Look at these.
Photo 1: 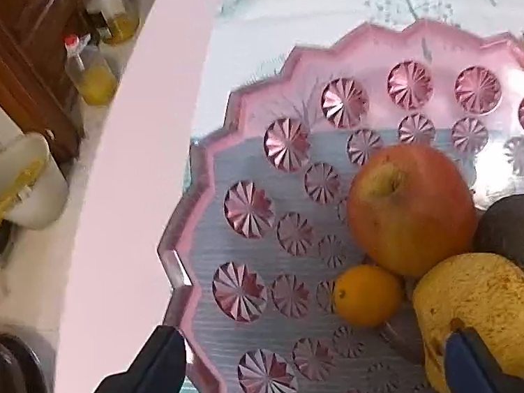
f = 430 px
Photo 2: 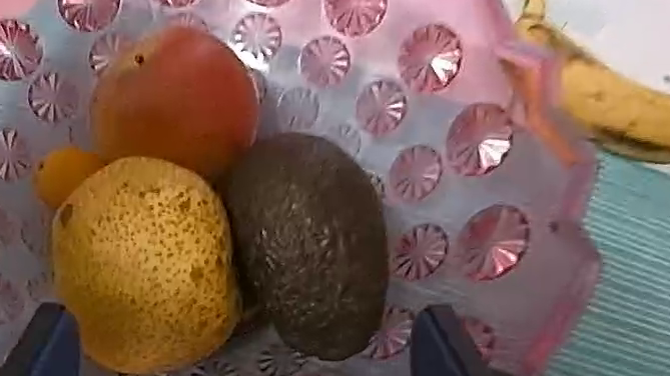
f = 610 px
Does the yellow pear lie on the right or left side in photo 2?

left

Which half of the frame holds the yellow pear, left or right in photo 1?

right

